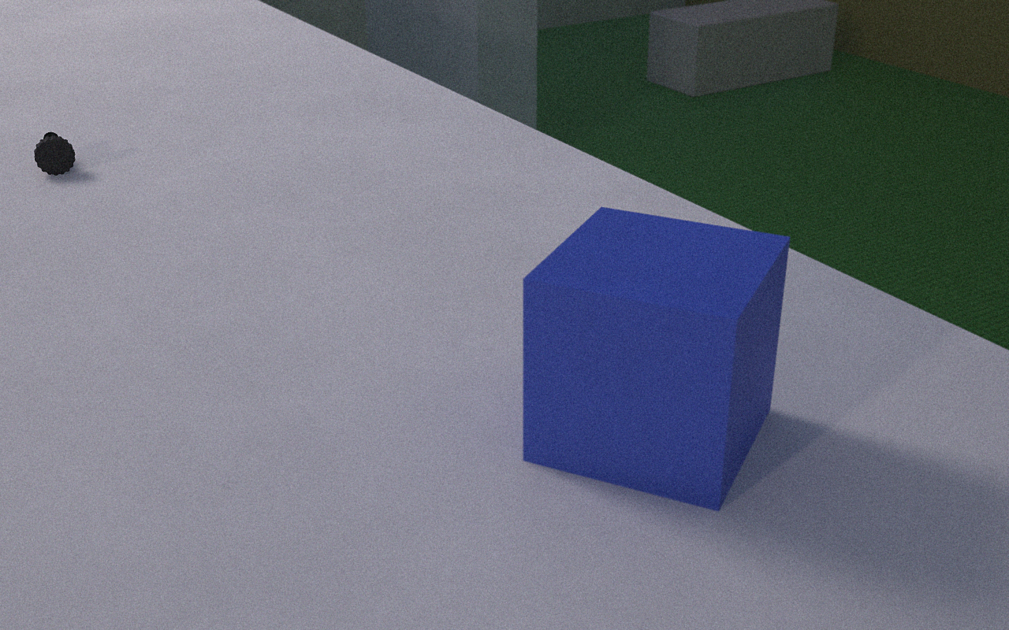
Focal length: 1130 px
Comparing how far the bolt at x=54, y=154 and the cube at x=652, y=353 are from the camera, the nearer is the cube.
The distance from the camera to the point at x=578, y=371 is 9 inches.
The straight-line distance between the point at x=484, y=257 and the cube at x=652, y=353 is 5 inches.
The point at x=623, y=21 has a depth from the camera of 161 inches.
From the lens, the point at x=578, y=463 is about 10 inches away.
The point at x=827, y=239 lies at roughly 90 inches from the camera.
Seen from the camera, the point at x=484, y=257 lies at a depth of 14 inches.
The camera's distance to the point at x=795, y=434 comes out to 10 inches.
